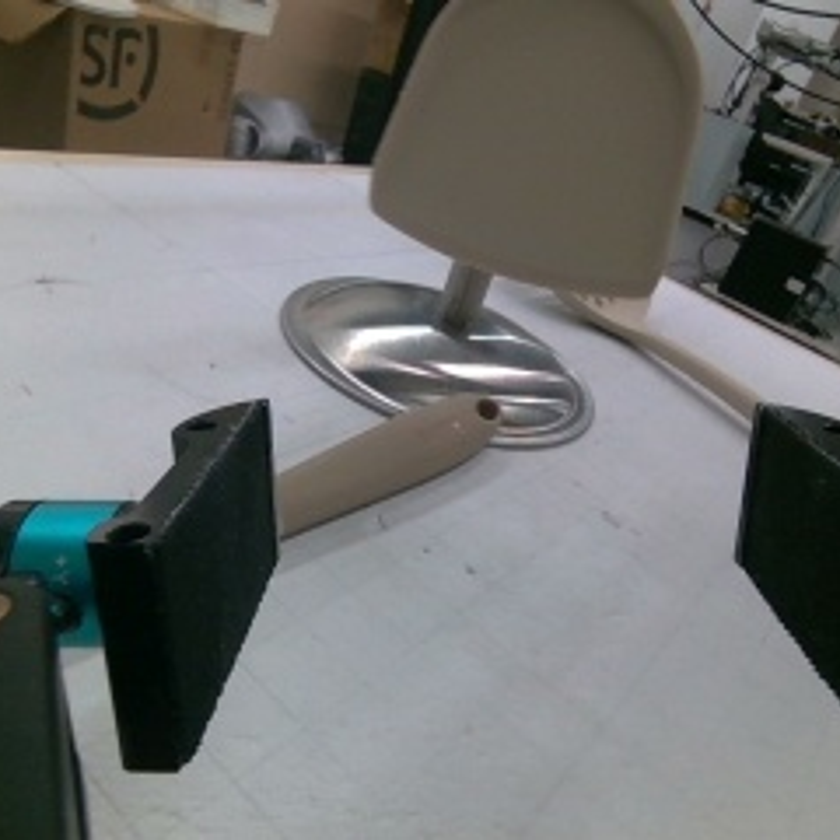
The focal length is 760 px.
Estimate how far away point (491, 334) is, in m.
0.370
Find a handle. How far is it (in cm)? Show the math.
Position in the image: (428, 439)
Edges: (371, 432), (398, 489)
Size in pixels = √((398 − 371)² + (489 − 432)²) = 63 px
True size ≈ 2.0 cm
Distance from the camera = focal length × true size / size in pixels = 760 × 2.0 / 63 = 24.1 cm
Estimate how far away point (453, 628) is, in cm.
20.3
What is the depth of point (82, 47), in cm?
145.2
